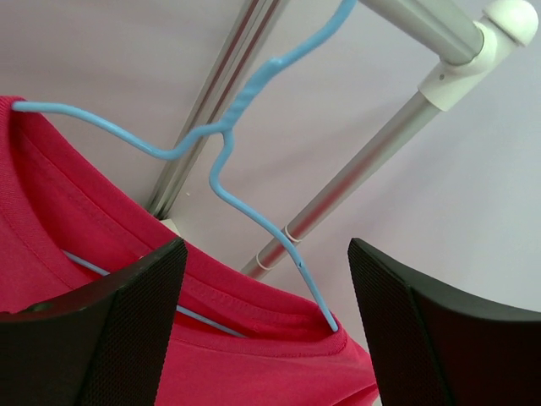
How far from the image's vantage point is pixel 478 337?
2.29 inches

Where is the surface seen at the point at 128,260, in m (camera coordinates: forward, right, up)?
(0.180, -0.079, -0.030)

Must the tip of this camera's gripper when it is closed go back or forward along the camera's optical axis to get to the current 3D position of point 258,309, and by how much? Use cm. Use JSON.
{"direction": "forward", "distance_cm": 5.1}

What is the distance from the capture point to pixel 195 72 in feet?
1.401

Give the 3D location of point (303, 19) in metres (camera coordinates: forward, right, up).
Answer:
(0.371, 0.036, 0.212)

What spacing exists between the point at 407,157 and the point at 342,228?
0.360 feet

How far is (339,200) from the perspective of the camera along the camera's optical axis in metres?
0.276

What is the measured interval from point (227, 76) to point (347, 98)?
0.172 meters

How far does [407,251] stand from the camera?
0.339 metres

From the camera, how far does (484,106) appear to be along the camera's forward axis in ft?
0.900

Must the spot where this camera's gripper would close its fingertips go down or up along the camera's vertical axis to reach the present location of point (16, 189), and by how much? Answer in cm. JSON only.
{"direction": "up", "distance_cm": 2.7}

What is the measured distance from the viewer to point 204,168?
539 mm

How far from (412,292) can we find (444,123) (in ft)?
0.851

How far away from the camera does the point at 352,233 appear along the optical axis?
379 millimetres

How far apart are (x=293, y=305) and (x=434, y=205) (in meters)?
0.193

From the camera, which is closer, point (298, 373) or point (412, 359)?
point (412, 359)

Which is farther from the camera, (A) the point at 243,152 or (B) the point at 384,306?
(A) the point at 243,152

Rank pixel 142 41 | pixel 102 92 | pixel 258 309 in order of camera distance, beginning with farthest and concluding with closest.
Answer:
pixel 102 92
pixel 142 41
pixel 258 309

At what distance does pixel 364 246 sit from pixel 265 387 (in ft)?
0.524

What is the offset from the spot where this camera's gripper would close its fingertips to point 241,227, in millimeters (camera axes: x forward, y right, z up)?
(357, -45, -13)

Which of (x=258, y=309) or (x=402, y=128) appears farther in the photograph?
(x=402, y=128)

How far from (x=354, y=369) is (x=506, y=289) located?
16.7cm

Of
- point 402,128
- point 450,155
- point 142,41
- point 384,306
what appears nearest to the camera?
point 384,306

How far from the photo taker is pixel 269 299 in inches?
7.75

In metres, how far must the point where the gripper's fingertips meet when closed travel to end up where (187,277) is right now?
0.064

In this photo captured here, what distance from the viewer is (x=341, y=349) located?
201mm

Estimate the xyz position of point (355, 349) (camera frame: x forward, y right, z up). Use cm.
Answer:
(20.9, 5.3, -9.2)
